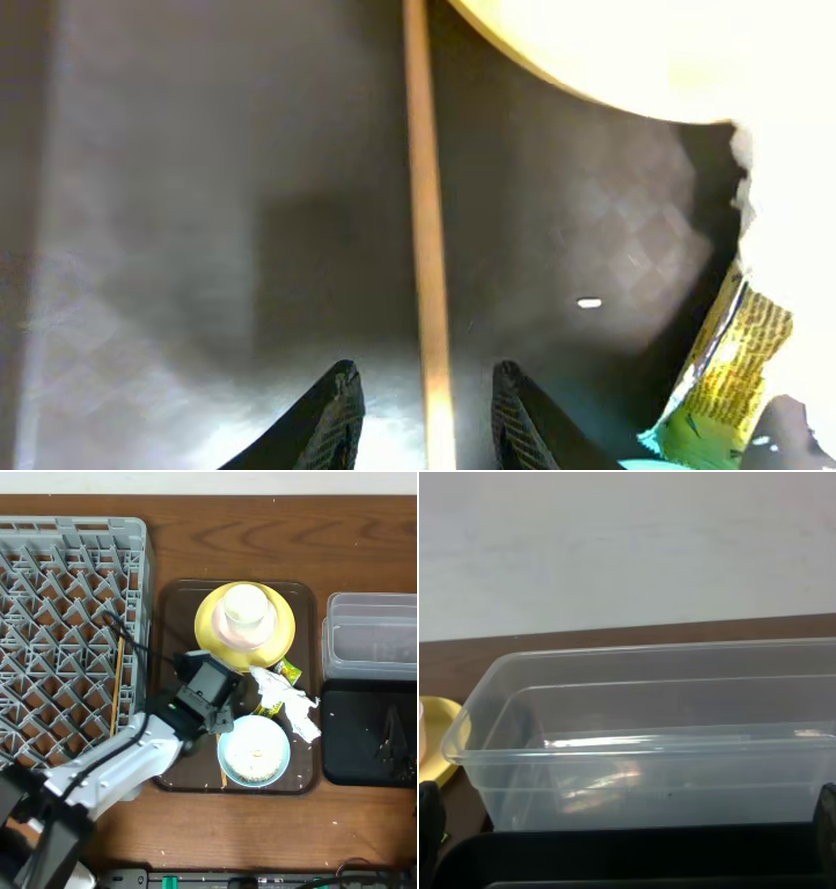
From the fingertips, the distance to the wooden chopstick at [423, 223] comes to 0.04m.
